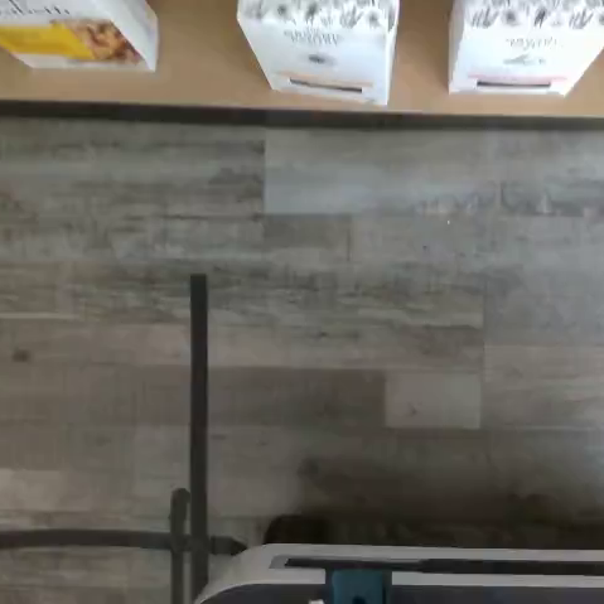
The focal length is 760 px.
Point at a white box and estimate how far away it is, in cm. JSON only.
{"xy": [329, 48], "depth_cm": 63.7}
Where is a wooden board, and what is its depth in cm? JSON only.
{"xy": [208, 68], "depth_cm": 77.8}
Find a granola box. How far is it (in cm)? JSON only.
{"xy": [52, 33], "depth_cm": 68.0}
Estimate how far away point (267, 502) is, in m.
0.836
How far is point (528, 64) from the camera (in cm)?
67.1
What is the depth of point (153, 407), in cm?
84.4
